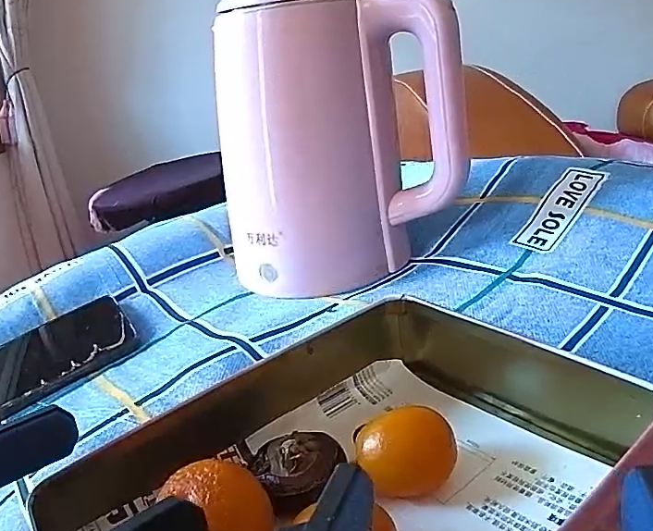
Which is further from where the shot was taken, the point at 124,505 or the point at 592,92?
the point at 592,92

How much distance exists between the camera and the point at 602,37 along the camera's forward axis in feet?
7.12

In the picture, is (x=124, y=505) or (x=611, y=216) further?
(x=611, y=216)

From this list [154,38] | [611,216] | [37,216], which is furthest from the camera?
[154,38]

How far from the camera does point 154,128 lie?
87.80 inches

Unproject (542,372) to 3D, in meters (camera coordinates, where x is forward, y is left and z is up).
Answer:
(0.215, -0.087, -0.043)

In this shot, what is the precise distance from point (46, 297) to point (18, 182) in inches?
68.57

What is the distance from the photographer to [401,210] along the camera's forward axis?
0.40 metres

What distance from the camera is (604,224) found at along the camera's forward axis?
359 millimetres

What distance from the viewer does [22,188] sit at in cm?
186.8

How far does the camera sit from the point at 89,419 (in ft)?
0.97

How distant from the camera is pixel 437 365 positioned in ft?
0.92

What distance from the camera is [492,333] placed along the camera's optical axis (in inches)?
9.07

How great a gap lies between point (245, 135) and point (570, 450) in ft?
0.96

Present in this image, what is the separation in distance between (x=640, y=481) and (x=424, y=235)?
37.0cm

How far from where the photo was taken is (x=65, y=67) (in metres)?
2.10

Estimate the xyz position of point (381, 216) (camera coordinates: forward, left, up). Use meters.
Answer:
(0.403, -0.038, 0.035)

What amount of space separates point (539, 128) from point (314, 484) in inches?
42.46

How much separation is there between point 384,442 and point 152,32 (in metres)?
2.27

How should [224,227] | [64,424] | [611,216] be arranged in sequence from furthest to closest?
[224,227] > [611,216] > [64,424]

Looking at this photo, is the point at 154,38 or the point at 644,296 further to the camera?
the point at 154,38

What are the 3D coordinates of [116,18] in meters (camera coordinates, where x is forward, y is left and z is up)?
(2.058, 0.915, 0.989)

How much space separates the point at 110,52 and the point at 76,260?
196.7 cm
